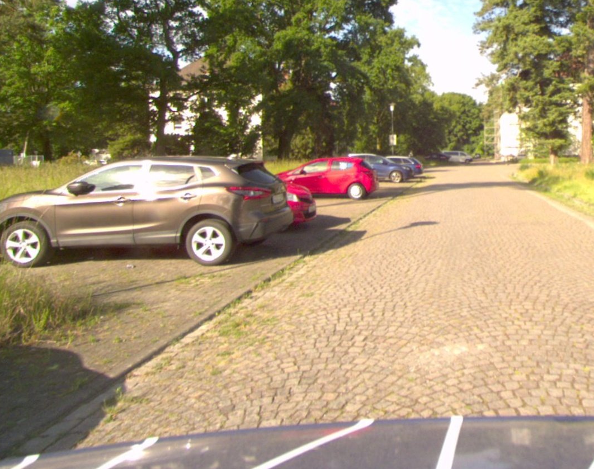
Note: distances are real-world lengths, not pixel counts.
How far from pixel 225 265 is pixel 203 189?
3.75ft

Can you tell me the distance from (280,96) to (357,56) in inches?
495

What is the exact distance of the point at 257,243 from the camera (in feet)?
26.4

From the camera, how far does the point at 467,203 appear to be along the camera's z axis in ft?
50.2

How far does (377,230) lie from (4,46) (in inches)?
924

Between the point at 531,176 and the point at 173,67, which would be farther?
the point at 173,67

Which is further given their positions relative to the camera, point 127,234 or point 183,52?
point 183,52

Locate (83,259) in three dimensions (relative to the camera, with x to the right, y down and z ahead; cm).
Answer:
(-329, 34, 1016)

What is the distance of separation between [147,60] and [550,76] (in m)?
27.7

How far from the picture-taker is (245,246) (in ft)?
26.4

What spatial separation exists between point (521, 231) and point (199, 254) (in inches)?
231

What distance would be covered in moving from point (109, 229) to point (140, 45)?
92.1 feet

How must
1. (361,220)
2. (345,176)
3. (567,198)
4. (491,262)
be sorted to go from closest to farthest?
(491,262) < (361,220) < (567,198) < (345,176)

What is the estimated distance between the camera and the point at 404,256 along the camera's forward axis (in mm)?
8115

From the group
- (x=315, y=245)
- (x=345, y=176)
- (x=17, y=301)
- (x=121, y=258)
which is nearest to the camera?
(x=17, y=301)

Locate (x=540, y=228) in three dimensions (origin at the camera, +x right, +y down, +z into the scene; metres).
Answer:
(5.09, -0.03, 9.94)

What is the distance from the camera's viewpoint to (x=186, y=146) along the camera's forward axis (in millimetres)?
49592

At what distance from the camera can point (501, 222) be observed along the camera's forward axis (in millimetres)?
11298

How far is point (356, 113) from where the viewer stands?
154 feet

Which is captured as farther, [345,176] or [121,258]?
[345,176]

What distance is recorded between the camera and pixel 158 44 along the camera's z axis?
114 feet

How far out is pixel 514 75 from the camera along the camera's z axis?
4264 centimetres

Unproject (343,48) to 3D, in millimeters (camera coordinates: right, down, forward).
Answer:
(4467, -17703, 48167)
